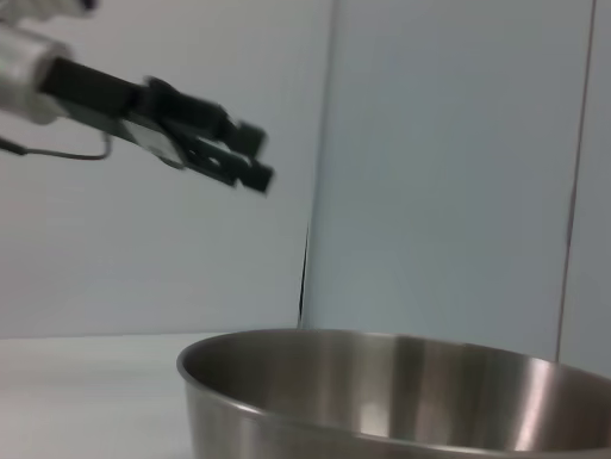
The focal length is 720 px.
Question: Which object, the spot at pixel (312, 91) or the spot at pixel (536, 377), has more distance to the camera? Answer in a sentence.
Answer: The spot at pixel (312, 91) is more distant.

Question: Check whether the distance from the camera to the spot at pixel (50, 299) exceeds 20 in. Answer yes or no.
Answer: yes

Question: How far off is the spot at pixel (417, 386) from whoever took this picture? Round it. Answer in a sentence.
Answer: It's about 16 in away.

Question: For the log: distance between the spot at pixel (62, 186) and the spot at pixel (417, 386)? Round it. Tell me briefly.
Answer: Close to 20 in.

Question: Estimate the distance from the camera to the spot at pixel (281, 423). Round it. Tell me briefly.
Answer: Roughly 10 in.

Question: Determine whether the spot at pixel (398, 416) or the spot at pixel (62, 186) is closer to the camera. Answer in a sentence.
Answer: The spot at pixel (398, 416) is the nearer one.

